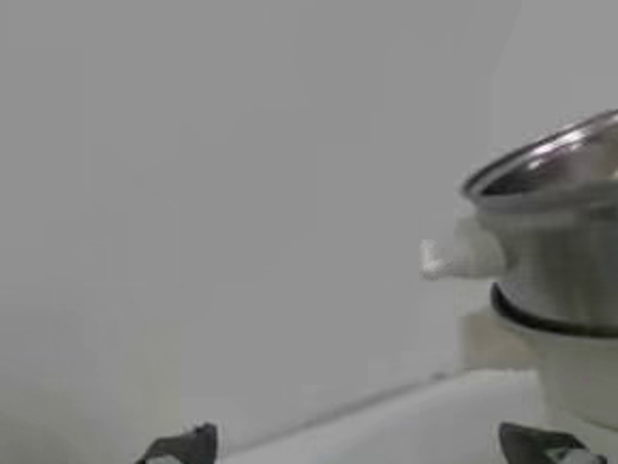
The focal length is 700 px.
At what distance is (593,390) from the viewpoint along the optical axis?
356 millimetres

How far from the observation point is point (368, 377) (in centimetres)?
73.9

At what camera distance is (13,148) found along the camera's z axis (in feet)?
2.364

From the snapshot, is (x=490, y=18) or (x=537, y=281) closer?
(x=537, y=281)

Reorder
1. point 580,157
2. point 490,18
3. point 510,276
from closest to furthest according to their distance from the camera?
1. point 510,276
2. point 580,157
3. point 490,18

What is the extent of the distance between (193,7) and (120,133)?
14.3 centimetres

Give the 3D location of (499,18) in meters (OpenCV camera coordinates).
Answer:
(0.183, -0.204, 0.682)

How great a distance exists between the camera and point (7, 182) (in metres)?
0.726

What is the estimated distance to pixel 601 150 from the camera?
52.0 cm

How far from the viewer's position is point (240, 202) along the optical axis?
0.719 meters

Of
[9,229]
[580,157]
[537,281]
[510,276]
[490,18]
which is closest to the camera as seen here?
[537,281]

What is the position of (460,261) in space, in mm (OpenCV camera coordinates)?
(85, 17, 392)

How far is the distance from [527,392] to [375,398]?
0.172m

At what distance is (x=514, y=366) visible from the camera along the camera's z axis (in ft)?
1.324

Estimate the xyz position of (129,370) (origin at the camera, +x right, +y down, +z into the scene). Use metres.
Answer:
(-0.192, 0.149, 0.749)

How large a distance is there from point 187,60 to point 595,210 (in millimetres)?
486

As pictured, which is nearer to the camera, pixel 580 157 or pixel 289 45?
pixel 580 157

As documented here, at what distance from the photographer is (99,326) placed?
2.438 feet

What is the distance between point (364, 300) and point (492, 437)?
0.207m

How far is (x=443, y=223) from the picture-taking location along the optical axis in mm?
713

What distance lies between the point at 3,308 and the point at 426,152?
0.471m

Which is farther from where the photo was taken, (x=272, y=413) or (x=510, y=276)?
(x=272, y=413)

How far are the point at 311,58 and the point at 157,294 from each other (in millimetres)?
286
